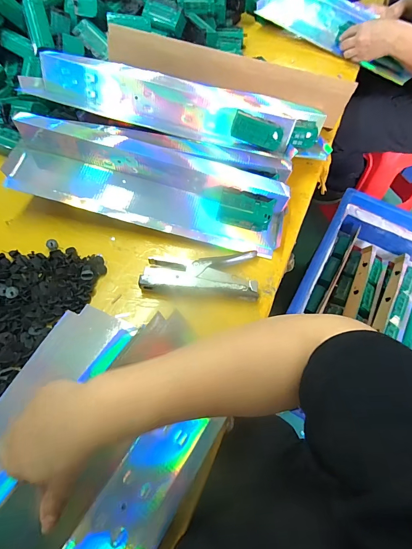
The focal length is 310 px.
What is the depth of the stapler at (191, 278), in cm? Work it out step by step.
Opposite edges: (140, 288), (256, 281)
Physical size ~ 18.6 cm
Size in pixels = sqrt((256 - 140)**2 + (288 - 281)**2) = 116 px
Depth = focal length * physical size / size in pixels = 310 * 18.6 / 116 = 49.7 cm
